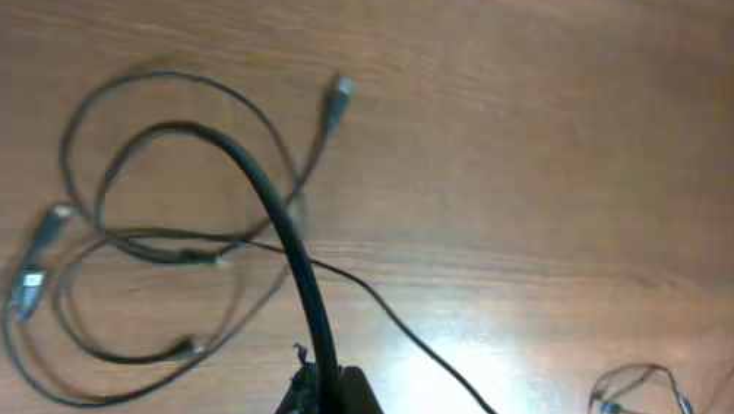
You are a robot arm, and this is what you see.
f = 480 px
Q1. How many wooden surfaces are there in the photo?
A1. There is one wooden surface.

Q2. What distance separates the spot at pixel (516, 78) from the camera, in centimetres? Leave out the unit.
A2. 46.9

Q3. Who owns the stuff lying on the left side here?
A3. I can't tell from the photo who owns it.

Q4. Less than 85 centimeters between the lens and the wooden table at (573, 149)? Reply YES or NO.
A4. YES

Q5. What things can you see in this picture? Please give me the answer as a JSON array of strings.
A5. ["wooden surface", "dark cables with connectors", "black gripper"]

